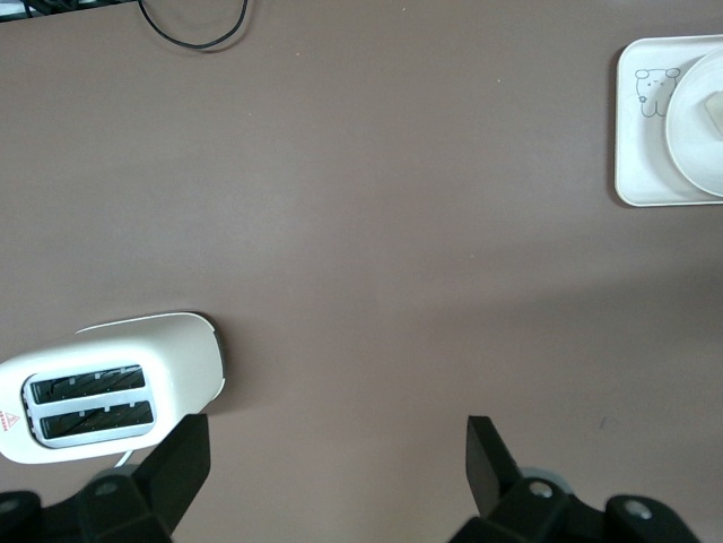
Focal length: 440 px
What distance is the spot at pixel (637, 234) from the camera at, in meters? 0.612
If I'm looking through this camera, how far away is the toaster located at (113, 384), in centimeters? 51.7
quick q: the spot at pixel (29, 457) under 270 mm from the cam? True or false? false
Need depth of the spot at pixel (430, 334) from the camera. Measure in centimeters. 62.8
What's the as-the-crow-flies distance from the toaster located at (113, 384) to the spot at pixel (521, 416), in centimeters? 54.7
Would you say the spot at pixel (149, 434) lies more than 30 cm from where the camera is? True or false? true
